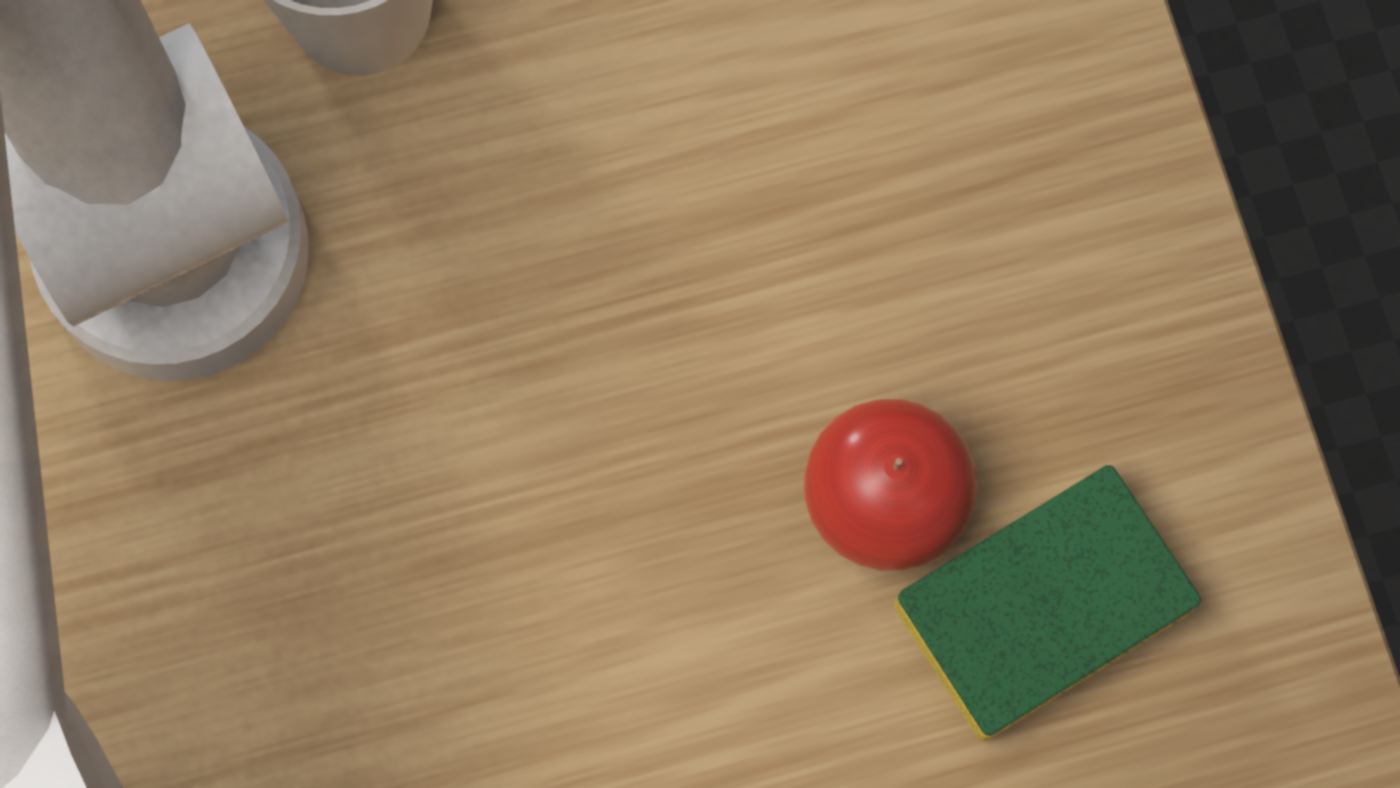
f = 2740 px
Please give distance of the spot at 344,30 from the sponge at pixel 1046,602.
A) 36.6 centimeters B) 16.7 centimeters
A
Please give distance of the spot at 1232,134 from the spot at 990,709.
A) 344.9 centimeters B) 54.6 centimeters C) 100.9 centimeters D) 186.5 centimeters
C
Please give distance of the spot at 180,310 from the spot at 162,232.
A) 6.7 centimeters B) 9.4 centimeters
B
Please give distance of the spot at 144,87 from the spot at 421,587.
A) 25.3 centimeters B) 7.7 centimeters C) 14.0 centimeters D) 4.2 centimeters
A
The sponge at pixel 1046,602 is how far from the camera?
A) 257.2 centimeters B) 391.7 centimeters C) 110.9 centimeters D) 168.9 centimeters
C
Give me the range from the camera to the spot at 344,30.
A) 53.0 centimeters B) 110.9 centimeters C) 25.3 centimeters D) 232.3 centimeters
B
